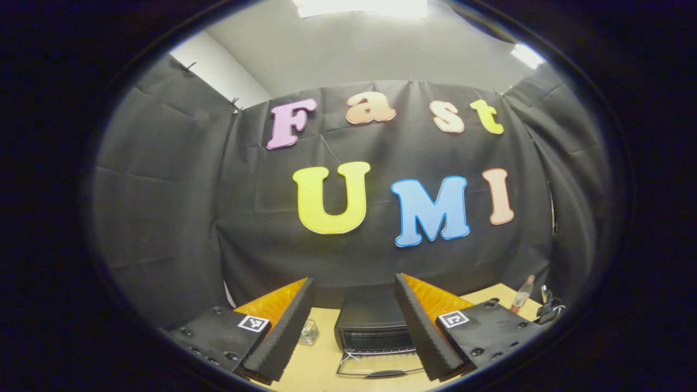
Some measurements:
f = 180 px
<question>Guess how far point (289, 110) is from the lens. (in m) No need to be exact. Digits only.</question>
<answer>0.87</answer>
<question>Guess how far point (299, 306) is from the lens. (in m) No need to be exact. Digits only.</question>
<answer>0.10</answer>
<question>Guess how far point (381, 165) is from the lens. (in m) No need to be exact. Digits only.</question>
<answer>0.74</answer>
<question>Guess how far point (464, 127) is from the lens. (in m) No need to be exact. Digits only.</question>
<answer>0.71</answer>
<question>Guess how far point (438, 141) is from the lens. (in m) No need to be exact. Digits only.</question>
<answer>0.72</answer>
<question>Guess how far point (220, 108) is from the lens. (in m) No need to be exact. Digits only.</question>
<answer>0.80</answer>
